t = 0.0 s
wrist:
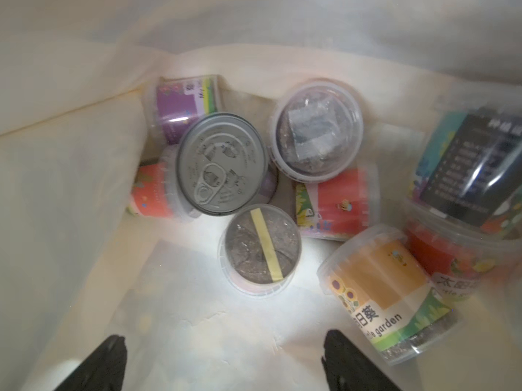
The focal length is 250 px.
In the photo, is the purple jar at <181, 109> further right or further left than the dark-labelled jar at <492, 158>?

Left

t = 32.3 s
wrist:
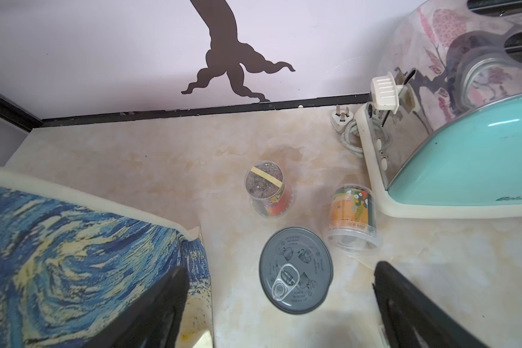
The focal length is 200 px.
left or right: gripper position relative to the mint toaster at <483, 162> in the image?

Left

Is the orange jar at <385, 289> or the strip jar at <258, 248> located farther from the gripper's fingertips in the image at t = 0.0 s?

The orange jar

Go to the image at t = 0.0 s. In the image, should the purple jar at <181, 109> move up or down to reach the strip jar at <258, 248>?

Down

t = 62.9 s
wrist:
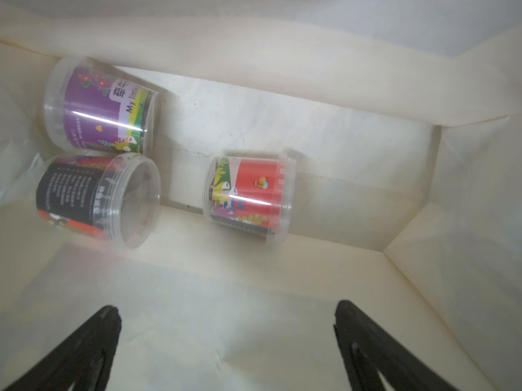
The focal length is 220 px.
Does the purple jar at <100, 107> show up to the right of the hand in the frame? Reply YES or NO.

NO

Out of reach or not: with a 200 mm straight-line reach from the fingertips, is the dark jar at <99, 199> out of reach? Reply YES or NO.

NO

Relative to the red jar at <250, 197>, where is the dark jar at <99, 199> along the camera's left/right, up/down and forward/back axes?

108 mm left; 1 mm down; 26 mm back

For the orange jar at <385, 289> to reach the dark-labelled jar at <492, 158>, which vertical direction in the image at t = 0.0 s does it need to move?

Up

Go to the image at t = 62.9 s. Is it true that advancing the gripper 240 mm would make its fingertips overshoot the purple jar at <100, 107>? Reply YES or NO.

YES

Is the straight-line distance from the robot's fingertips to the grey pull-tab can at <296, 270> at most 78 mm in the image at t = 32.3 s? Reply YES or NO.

NO

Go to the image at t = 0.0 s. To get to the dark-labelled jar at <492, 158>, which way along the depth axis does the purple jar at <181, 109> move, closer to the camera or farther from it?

Closer

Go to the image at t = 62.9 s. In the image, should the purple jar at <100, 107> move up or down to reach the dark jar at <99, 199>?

Down

